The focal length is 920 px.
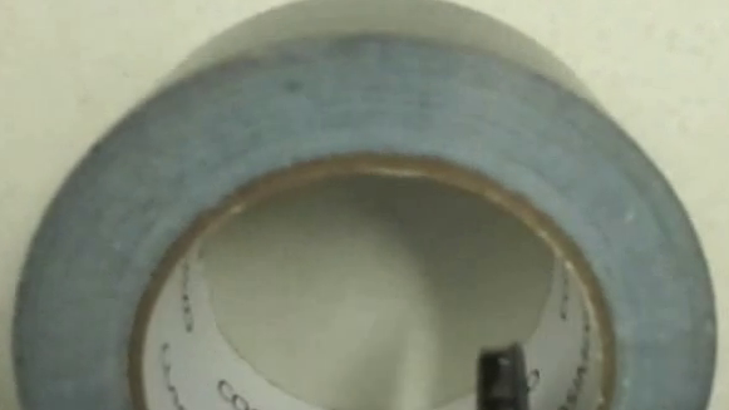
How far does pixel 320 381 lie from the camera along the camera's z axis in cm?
20.9

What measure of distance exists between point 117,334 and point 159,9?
6.5cm

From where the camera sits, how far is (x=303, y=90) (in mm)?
137

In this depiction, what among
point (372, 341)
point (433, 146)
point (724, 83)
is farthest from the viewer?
point (372, 341)

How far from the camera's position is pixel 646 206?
0.461 ft

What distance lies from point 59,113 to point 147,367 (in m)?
0.058

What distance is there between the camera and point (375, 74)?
0.136 m

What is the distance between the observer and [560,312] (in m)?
0.186

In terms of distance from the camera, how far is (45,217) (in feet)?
0.493

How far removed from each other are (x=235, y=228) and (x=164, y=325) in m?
0.032

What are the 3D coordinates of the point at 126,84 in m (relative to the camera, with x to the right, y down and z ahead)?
(-0.045, -0.023, 0.187)

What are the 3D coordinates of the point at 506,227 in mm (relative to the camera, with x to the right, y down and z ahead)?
(30, 5, 194)

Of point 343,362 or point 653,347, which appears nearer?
point 653,347

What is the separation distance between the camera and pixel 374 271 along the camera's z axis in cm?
19.9

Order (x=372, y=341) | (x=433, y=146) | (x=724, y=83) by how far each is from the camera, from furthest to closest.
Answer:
(x=372, y=341), (x=724, y=83), (x=433, y=146)

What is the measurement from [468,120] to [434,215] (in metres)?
0.060

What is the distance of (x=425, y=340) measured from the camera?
8.05 inches

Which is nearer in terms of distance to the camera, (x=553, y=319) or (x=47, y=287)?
(x=47, y=287)

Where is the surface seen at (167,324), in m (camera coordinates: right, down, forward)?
(-0.036, 0.022, 0.174)

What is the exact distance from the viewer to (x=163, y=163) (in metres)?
0.142

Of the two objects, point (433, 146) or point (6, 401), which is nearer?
point (433, 146)

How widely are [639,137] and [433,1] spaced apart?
50mm
